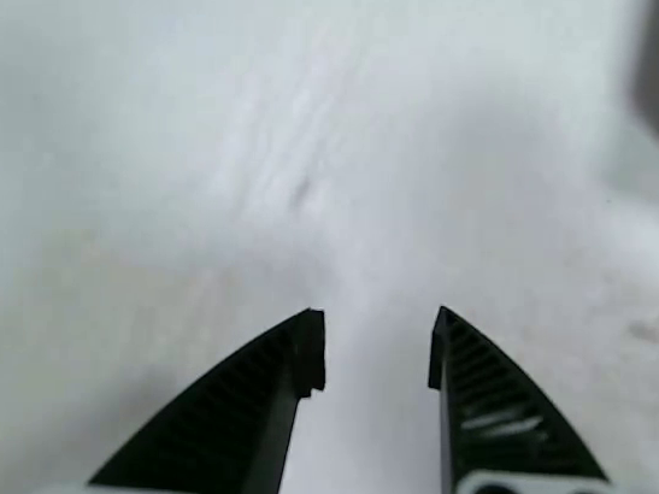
does the spot at pixel <22, 116> sit further than 40 centimetres away from the lens
Answer: no
What depth would a depth sensor at the camera report for the spot at pixel <586, 242>? Round it.
Answer: 18 centimetres
Is the spot at pixel <370, 295> out past 40 centimetres from the camera?
Answer: no
Could you check if the spot at pixel <570, 260> is closer to the camera than 40 centimetres?
Answer: yes
What's the camera depth reading for the spot at pixel <30, 345>? Round it.
Answer: 16 centimetres
